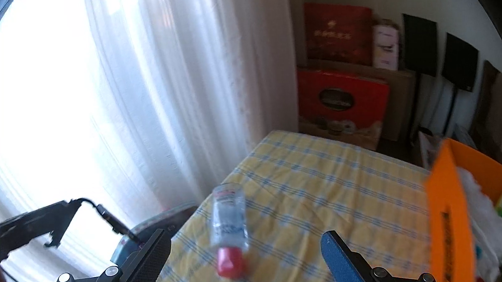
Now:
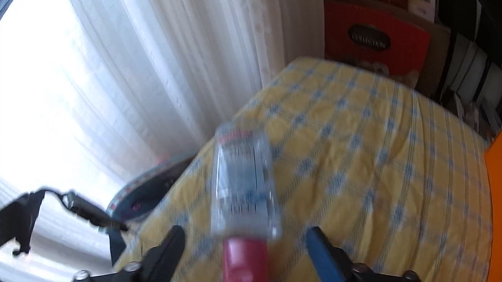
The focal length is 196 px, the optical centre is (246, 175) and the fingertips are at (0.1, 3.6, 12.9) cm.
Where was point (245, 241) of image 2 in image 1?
[230, 249]
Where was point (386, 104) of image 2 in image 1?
[331, 163]
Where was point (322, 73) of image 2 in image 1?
[287, 144]
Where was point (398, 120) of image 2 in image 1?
[338, 173]
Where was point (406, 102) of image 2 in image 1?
[349, 158]
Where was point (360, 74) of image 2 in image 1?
[315, 142]
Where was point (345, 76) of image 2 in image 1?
[304, 144]
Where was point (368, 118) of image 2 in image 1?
[314, 176]
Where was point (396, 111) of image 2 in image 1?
[337, 167]
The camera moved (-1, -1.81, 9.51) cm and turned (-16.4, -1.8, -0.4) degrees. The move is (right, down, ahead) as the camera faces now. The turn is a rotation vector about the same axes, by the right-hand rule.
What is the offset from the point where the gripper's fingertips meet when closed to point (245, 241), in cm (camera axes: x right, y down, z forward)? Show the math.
Same point in image 1: (230, 249)
Lens distortion: too large to triangulate
Depth ≈ 10.2 cm
Right of the camera ≈ -0.1 cm
Down from the camera ≈ 3.6 cm
From the fingertips = (right, down, depth) - fingertips = (-0.1, 3.6, 10.2) - (0.1, 3.6, 12.9) = (-0.2, 0.0, -2.7) cm
Between the fingers? maybe
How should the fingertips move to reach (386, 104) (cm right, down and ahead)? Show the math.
Same point in image 1: (331, 163)
Lens distortion: too large to triangulate
Depth ≈ 14.7 cm
Right of the camera ≈ 13.8 cm
Down from the camera ≈ -7.0 cm
From the fingertips = (right, down, depth) - fingertips = (13.8, -7.0, 14.7) - (0.1, 3.6, 12.9) = (13.7, -10.6, 1.8) cm
Between the fingers? no
